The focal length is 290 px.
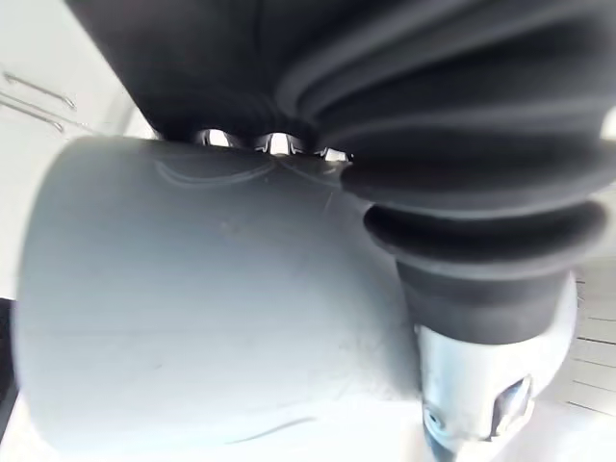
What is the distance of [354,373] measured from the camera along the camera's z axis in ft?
0.265

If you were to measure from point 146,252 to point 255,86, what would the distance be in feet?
0.160

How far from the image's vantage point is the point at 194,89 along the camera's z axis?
0.239 feet

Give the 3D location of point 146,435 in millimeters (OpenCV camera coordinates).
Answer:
(-44, 51, 75)

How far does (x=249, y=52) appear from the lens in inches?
2.26

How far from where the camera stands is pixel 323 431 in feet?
0.286

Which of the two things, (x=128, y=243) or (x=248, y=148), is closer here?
(x=128, y=243)

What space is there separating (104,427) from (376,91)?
0.099 m

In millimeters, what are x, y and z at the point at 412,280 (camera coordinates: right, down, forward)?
(23, 10, 69)

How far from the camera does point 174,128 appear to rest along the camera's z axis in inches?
3.64

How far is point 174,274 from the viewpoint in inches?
2.89

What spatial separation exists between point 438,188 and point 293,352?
0.177 feet

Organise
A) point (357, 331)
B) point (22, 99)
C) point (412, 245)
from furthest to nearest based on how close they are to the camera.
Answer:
1. point (22, 99)
2. point (357, 331)
3. point (412, 245)

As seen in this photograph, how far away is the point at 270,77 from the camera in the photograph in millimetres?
62

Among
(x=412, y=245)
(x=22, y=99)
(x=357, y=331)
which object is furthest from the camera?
(x=22, y=99)

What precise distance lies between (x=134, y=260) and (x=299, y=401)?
0.057 m

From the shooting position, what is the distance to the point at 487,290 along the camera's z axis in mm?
59

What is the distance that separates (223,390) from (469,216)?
0.070 metres

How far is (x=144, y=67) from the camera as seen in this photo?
0.068 metres

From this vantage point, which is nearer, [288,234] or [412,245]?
[412,245]

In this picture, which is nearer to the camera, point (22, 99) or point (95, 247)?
point (95, 247)

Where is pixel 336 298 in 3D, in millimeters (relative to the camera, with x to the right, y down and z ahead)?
(6, 17, 81)
